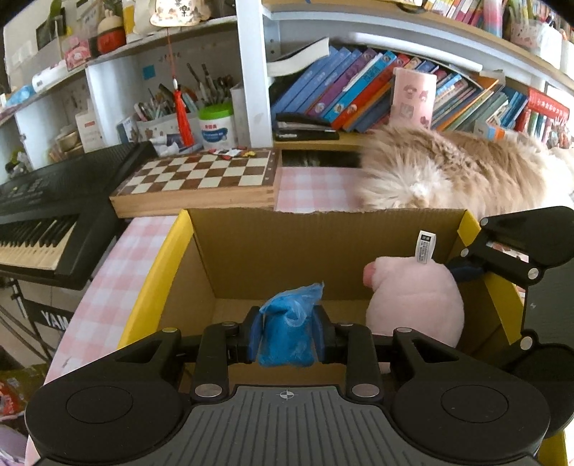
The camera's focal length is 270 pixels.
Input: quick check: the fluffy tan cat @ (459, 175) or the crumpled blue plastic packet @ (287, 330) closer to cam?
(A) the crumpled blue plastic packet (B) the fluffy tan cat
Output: A
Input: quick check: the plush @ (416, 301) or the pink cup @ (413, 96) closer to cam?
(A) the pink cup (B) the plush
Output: B
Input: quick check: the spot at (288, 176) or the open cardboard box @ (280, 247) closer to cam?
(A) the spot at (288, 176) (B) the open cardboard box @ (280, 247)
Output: B
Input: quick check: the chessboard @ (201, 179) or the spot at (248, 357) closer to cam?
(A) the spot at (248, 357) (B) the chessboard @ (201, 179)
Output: A
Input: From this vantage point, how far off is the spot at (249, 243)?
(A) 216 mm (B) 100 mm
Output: A
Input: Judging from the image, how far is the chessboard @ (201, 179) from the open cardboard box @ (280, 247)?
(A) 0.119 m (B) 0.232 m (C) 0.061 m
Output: B
